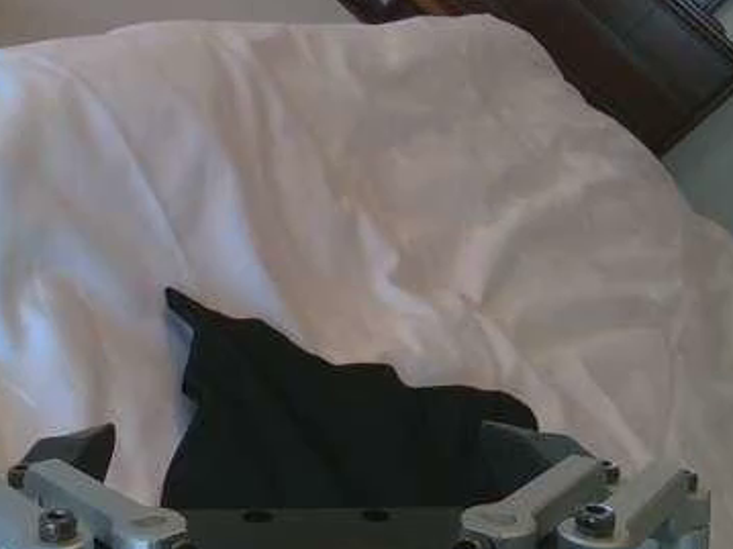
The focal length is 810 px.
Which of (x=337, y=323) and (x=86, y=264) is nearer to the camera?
(x=86, y=264)

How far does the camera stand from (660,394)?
693 mm

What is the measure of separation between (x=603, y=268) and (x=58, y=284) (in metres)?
0.650

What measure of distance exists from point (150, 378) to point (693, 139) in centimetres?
342.7

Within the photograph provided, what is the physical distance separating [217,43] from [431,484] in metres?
0.311

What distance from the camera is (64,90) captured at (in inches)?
14.31

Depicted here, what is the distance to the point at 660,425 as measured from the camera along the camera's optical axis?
650 mm

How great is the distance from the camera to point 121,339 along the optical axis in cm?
33.0

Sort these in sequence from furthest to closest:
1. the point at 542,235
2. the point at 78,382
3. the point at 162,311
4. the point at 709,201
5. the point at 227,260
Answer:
1. the point at 709,201
2. the point at 542,235
3. the point at 227,260
4. the point at 162,311
5. the point at 78,382

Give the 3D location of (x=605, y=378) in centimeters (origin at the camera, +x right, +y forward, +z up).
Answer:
(17.9, 64.3, -7.9)

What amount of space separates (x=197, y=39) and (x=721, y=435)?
0.554m

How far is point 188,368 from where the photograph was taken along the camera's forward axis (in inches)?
13.61

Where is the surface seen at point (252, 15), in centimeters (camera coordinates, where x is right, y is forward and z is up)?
(-18.2, 125.9, 41.2)

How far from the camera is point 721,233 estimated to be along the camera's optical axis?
1.533 metres

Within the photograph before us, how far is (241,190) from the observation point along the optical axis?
43.4 cm

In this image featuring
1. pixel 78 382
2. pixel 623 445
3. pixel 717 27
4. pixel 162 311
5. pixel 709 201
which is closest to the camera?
pixel 78 382

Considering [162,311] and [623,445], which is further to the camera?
[623,445]

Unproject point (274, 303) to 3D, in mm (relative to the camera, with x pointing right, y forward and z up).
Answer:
(-48, 412, -15)

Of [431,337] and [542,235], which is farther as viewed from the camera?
[542,235]

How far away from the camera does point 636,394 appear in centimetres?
65.7

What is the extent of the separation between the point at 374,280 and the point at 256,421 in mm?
192

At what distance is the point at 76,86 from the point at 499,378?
1.000ft

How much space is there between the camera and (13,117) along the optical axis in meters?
0.331
